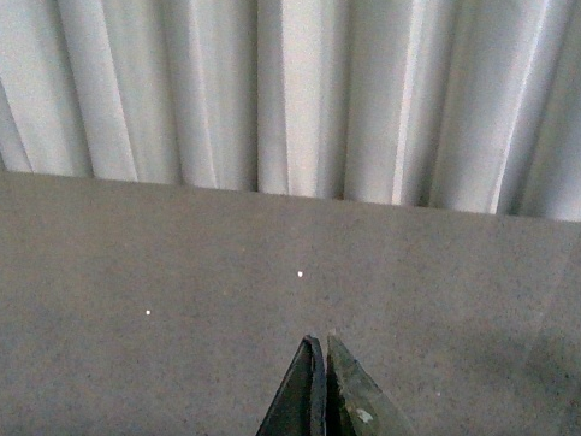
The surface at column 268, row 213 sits 71.0 centimetres from the camera.
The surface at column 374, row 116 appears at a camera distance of 66.4 centimetres.
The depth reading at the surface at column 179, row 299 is 51.4 centimetres.
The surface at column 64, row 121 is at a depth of 75.8 centimetres.
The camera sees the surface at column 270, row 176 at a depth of 73.5 centimetres.
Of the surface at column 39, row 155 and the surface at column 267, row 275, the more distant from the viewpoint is the surface at column 39, row 155.
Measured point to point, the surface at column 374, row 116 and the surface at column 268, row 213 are 20.2 centimetres apart.
